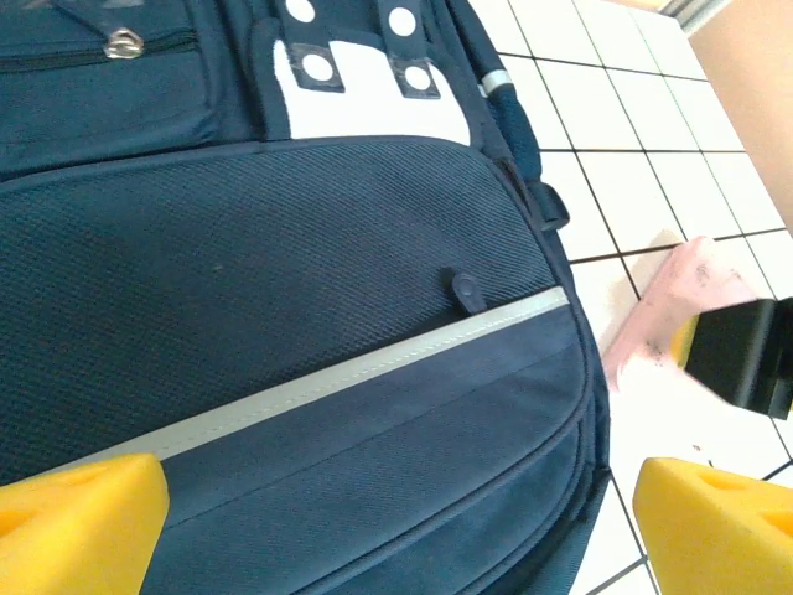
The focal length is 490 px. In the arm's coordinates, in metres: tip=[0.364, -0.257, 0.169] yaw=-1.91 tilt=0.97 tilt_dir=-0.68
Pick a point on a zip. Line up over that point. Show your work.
Zip: at (177, 42)
Where the gripper would land: (298, 496)
Error right in the picture ≈ -0.067 m
Error up in the picture ≈ 0.175 m
Picture right, in the arm's axes = (cos(yaw), sin(yaw)) = (cos(-1.91), sin(-1.91)) = (-0.333, -0.943)
Picture up, in the arm's axes = (-sin(yaw), cos(yaw)) = (0.943, -0.333)
Move = error right × picture right + error up × picture up = -0.067 × (-0.333, -0.943) + 0.175 × (0.943, -0.333) = (0.187, 0.005) m
Target = tip + move = (0.364, -0.257) + (0.187, 0.005) = (0.551, -0.252) m
Distance to move = √(0.187² + 0.005²) = 0.187 m
Lined up already (within 0.02 m)? 0.187 ≥ 0.02, so no
